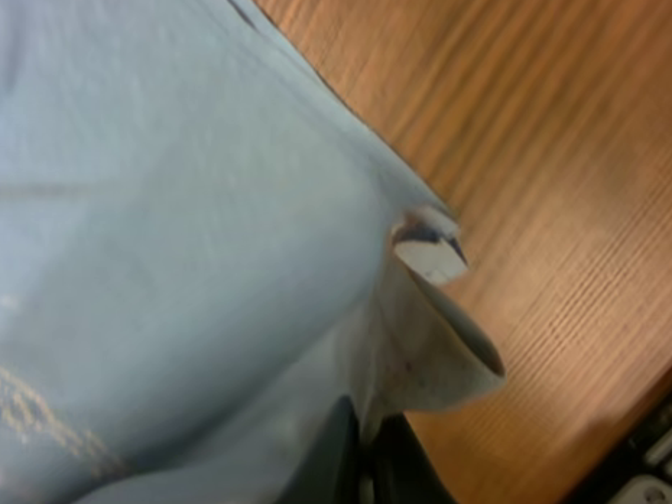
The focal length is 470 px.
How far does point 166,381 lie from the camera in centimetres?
27.5

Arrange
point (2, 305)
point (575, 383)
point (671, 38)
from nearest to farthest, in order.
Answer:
point (671, 38) < point (575, 383) < point (2, 305)

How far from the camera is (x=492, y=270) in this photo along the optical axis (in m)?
0.23

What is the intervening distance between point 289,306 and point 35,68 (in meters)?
0.17

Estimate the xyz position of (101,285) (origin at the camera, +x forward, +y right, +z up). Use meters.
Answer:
(0.261, -0.126, -0.018)

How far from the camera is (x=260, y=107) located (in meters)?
0.22

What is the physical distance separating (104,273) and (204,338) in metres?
0.06

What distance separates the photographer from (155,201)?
0.24m

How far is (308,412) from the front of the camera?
0.27m

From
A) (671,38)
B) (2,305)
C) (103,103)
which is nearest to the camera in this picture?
(671,38)

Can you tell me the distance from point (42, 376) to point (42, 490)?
88 millimetres

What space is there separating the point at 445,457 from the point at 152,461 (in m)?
0.18

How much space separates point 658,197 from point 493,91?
95 mm

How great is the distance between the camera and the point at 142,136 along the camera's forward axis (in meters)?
0.23

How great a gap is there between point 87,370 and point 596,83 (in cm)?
30.7

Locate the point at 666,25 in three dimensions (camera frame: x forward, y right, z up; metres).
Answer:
(0.191, 0.142, 0.097)

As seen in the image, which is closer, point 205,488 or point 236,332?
point 236,332

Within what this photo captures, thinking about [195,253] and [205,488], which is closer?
[195,253]

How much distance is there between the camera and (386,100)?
21.4cm

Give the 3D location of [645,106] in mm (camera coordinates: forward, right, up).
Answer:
(202, 139, 66)

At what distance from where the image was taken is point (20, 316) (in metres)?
0.27

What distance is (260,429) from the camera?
279 millimetres

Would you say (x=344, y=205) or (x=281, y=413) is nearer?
(x=344, y=205)
